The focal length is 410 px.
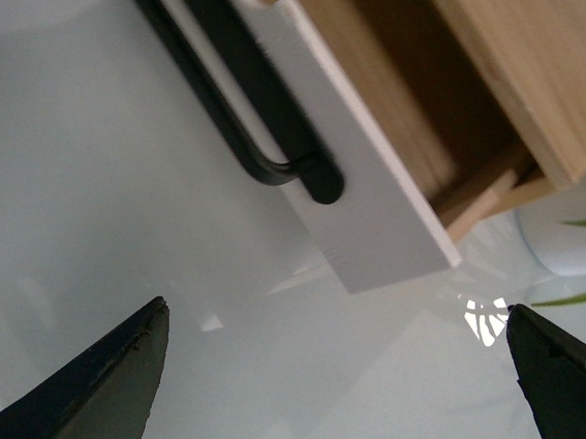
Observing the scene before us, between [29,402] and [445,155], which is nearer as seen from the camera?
[29,402]

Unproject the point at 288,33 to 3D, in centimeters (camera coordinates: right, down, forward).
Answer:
(-0.2, -8.2, 18.1)

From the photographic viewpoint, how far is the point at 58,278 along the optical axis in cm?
27.7

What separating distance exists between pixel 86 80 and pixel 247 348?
245 millimetres

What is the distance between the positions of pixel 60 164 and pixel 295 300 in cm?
20.9

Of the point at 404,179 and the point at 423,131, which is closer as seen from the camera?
the point at 404,179

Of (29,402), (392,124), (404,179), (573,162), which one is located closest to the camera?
(29,402)

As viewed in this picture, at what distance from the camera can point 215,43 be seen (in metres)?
0.199

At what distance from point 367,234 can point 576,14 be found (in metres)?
0.256

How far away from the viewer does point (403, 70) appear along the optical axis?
30.5 cm

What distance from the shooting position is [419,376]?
0.395 metres

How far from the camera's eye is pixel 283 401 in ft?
1.060

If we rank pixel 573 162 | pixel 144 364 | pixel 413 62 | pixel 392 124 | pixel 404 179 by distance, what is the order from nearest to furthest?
pixel 144 364, pixel 404 179, pixel 573 162, pixel 392 124, pixel 413 62

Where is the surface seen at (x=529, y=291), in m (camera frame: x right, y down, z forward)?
(0.308, 0.094, 0.522)

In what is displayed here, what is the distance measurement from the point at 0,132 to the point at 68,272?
10.7 cm

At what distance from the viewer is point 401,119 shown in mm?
287

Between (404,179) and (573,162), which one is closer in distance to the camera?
(404,179)

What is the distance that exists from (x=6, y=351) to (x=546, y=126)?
1.119 feet

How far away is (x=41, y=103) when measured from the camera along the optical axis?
304mm

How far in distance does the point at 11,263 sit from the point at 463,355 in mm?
416

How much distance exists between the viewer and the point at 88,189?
30.3cm

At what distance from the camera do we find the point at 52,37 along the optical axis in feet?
1.055

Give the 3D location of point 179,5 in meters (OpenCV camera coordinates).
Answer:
(-0.054, -0.102, 0.197)
